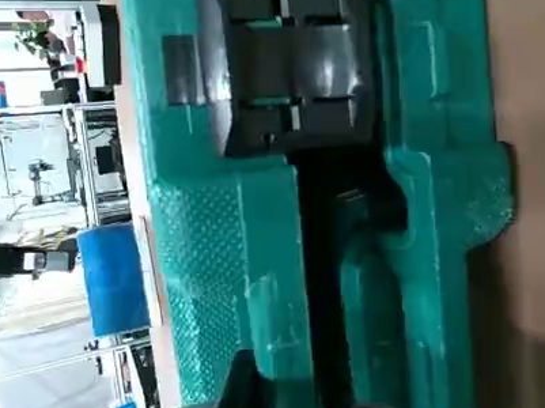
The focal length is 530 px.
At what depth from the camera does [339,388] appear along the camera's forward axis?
0.124 m

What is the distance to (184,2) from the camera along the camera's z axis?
0.127 meters

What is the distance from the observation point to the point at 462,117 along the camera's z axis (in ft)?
0.508

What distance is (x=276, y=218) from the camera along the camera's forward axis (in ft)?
0.434

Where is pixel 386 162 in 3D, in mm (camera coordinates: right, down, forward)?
(34, -12, 153)

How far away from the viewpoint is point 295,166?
13.4cm

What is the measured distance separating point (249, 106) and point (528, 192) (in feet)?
0.315

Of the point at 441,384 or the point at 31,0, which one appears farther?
the point at 31,0

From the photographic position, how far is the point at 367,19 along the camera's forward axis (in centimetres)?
12.9

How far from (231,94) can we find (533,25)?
0.095m

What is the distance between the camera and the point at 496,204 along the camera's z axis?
0.156m

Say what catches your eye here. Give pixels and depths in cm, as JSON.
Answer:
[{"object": "black latch", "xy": [286, 64], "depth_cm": 12.4}]

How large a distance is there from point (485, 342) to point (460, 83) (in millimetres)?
98

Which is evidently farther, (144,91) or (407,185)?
(407,185)

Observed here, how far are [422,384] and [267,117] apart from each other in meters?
0.093

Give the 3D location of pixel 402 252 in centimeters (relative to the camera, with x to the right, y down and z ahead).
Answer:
(3.9, 1.4, 15.4)

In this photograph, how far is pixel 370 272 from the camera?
15.7cm
